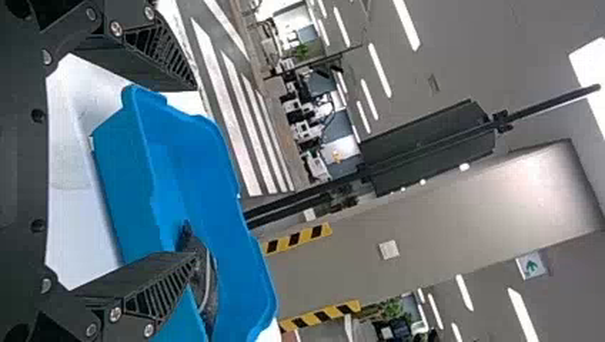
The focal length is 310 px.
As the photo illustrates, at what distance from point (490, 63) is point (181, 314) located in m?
3.475

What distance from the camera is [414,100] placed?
215.59 inches

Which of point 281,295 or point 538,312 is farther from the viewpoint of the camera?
point 538,312

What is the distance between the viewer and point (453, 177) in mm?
2559

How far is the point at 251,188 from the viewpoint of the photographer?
11.883 ft

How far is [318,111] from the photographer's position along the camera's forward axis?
859.3 centimetres

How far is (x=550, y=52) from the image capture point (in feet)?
7.275

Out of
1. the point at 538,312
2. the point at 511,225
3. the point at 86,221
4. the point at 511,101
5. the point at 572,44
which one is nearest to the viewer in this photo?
the point at 86,221

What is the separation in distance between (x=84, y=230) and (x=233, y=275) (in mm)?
253

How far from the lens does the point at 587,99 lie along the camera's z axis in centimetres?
201.7

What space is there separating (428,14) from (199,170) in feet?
13.921

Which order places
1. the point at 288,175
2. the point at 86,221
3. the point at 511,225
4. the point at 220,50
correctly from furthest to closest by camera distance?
the point at 288,175, the point at 220,50, the point at 511,225, the point at 86,221

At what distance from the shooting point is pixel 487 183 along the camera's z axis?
2344mm

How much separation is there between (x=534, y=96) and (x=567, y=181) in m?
0.737

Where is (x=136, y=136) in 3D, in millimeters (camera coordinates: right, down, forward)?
(-164, -32, 295)

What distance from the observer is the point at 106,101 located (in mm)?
382

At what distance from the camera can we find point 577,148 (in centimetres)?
225.7

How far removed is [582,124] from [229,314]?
2685 mm

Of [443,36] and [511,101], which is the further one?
[443,36]

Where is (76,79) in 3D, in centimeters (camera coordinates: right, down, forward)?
(-26.2, -10.3, 34.8)

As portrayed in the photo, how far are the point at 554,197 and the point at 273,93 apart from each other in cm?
613.0

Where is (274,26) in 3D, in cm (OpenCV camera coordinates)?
(-89.2, -392.2, 843.6)

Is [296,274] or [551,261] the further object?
[551,261]
